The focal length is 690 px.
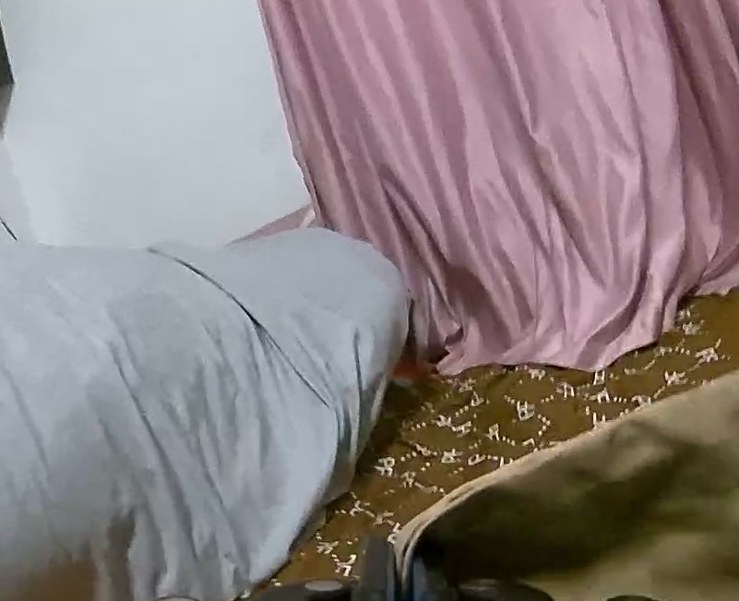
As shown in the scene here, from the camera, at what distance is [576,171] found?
1.106m

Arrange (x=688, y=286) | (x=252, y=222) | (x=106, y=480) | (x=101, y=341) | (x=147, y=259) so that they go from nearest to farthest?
(x=106, y=480) < (x=101, y=341) < (x=147, y=259) < (x=688, y=286) < (x=252, y=222)

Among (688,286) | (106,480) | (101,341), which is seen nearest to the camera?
(106,480)

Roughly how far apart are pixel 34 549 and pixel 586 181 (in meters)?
0.975

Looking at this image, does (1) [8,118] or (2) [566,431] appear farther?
(1) [8,118]

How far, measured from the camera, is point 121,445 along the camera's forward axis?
67.1 cm

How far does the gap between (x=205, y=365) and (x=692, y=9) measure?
108.9cm

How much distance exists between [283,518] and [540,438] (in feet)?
1.070

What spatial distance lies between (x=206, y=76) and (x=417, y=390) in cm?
89.8

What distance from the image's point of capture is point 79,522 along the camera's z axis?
0.609 m

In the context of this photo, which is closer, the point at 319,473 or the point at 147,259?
the point at 319,473

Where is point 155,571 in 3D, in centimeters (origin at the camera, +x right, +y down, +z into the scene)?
(-23.3, 28.4, 66.3)

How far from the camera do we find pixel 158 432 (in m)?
0.713

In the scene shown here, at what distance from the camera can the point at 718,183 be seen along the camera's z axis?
1207mm

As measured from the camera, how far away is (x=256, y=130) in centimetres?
150.7

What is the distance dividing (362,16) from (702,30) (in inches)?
26.23

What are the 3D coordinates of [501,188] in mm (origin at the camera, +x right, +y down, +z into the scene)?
(246, -213, 1259)

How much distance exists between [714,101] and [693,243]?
0.294 m

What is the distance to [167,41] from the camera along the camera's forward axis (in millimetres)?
1536

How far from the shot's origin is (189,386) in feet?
2.567

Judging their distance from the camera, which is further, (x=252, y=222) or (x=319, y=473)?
(x=252, y=222)

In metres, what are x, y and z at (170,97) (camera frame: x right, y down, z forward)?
(-0.482, -0.501, 1.560)

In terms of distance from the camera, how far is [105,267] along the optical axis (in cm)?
89.3
